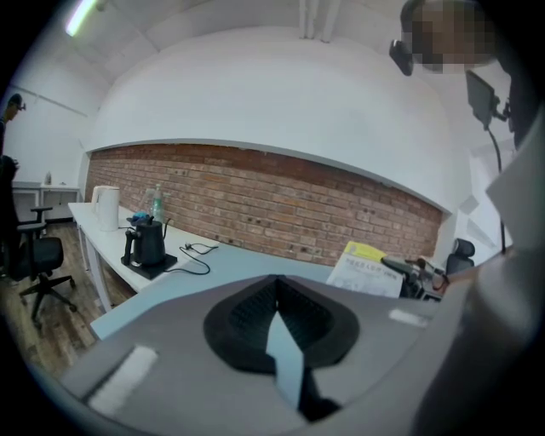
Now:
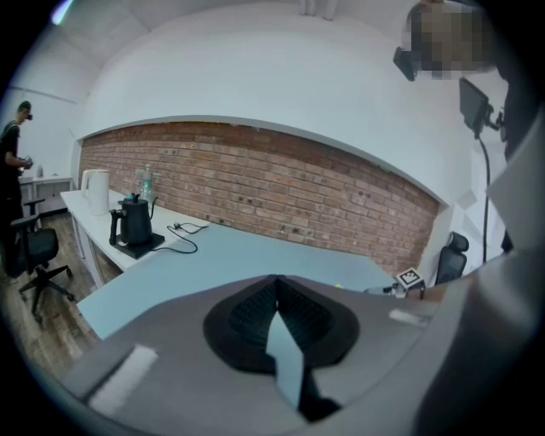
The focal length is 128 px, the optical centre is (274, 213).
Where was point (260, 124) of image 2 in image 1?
[267, 149]
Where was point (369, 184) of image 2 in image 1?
[372, 201]
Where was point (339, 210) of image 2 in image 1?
[345, 228]
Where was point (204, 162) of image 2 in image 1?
[214, 183]
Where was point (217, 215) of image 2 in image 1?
[226, 236]
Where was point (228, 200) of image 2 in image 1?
[237, 221]
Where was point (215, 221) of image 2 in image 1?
[224, 241]
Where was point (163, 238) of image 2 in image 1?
[175, 258]
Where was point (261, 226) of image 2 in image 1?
[270, 245]
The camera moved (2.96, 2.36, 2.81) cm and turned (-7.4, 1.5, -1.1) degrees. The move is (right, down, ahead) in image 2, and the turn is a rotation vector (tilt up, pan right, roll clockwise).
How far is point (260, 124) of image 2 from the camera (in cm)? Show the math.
Same point in image 1: (267, 149)
Lens distortion: too large to triangulate
Estimated depth ≈ 64.1 cm
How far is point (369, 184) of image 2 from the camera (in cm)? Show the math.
Same point in image 1: (372, 201)
Lens distortion: too large to triangulate
Estimated depth ≈ 76.4 cm
